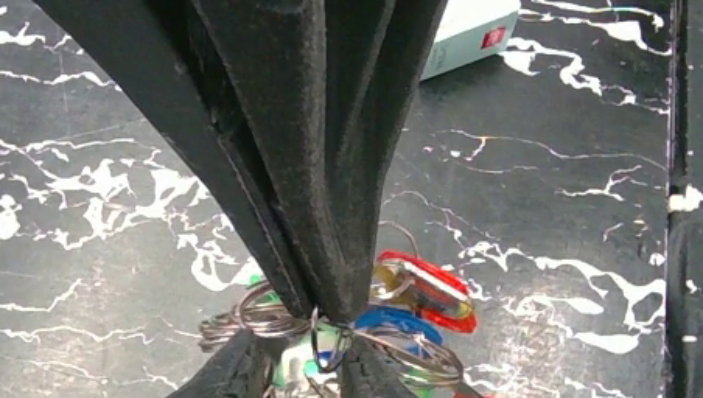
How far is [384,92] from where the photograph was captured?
0.13 metres

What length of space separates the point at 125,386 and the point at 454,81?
22.5 cm

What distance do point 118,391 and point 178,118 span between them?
0.723ft

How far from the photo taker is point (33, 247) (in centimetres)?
31.7

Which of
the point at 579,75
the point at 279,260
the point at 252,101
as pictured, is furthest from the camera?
the point at 579,75

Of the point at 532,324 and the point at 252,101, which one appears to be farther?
the point at 532,324

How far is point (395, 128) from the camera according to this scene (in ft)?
0.43

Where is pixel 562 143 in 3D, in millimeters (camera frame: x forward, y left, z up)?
(347, -105, 27)

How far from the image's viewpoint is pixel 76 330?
297 mm

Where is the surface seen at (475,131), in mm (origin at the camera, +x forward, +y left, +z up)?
(351, -62, 33)

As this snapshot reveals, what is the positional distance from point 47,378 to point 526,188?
241 mm

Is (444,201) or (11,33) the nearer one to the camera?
(444,201)

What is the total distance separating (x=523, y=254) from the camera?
0.32 m

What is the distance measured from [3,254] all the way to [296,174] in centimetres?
26.7

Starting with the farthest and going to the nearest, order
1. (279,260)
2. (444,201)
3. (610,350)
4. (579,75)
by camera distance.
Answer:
(579,75) → (444,201) → (610,350) → (279,260)

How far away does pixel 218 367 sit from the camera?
0.12 m

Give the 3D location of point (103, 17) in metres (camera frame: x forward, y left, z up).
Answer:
(0.087, 0.032, 0.023)

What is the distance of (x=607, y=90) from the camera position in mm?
363

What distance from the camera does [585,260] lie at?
0.32m

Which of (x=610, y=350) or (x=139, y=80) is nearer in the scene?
(x=139, y=80)

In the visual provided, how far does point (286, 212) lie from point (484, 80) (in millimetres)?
276

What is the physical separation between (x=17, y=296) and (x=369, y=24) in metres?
0.26

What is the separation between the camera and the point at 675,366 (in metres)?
0.29
